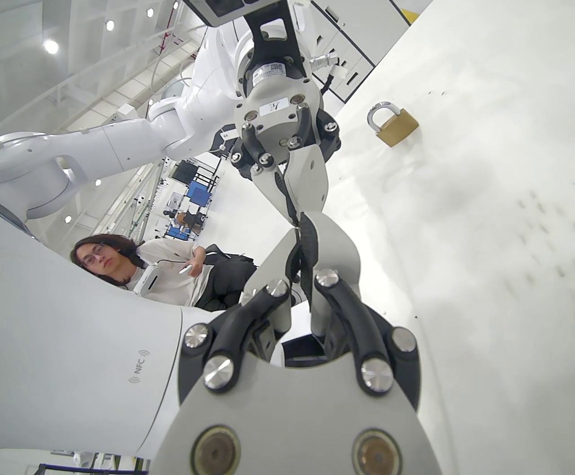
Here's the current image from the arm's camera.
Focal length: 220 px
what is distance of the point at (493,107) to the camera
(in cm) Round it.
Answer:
19 cm
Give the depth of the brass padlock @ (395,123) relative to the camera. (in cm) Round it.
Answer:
27 cm
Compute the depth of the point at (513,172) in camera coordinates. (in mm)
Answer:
160 mm
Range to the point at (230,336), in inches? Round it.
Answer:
3 in
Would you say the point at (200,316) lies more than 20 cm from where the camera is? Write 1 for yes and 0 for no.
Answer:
1
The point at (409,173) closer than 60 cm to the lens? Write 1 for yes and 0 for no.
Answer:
1
